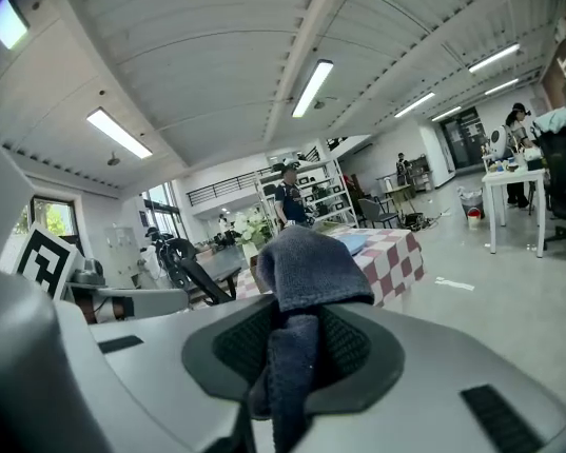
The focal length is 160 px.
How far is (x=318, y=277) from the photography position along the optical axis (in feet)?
0.309

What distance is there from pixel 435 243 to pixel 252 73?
10.976ft

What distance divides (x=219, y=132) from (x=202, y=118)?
0.577 metres

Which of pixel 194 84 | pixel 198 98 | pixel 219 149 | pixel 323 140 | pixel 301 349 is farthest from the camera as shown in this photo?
pixel 323 140

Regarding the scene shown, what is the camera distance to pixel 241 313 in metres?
0.080

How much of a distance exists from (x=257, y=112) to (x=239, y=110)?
36.0cm

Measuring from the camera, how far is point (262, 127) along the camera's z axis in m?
3.090

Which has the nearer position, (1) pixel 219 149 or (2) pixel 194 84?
(2) pixel 194 84

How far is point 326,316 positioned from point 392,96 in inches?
186.18

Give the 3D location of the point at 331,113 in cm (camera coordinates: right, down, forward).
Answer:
(109.3, -265.6, 311.4)

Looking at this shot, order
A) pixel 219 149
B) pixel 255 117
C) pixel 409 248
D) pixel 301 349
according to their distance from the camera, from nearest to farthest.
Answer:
pixel 301 349, pixel 409 248, pixel 255 117, pixel 219 149

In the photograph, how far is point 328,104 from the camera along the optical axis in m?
2.739

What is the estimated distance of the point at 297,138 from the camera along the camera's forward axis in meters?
3.782

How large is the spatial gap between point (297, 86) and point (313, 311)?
296.5 centimetres

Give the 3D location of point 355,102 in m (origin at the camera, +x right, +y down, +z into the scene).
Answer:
(1.567, -2.754, 2.739)

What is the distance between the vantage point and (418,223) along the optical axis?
7.256 ft

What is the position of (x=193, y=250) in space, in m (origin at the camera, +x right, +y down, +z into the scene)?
(-0.531, 0.143, 0.890)

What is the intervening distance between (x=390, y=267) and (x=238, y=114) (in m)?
3.081

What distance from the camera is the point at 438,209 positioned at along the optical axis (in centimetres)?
243.3

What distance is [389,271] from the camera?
21.53 inches

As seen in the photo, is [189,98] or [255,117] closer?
[189,98]

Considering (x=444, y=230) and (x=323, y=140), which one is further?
(x=323, y=140)

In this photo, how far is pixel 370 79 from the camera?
2.022 metres
